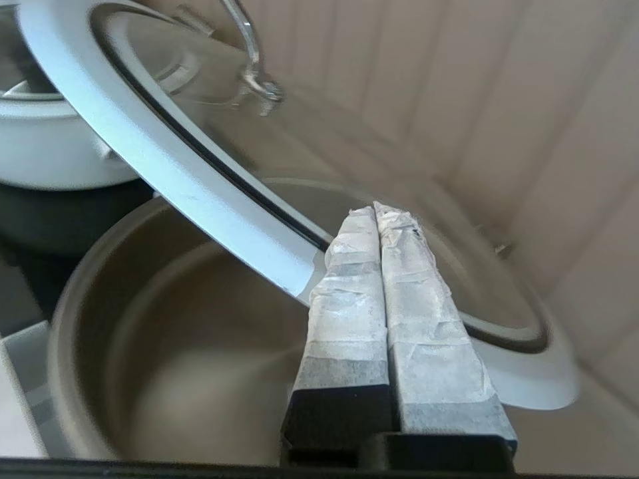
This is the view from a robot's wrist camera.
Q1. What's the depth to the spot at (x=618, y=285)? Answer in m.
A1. 0.354 m

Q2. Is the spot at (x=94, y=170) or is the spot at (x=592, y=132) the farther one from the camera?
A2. The spot at (x=94, y=170)

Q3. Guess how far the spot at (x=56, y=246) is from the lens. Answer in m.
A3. 0.479 m

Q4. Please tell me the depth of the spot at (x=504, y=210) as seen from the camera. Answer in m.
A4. 0.422 m

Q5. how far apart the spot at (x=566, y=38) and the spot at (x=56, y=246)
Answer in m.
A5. 0.531 m

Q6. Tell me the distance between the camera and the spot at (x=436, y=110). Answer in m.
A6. 0.454 m

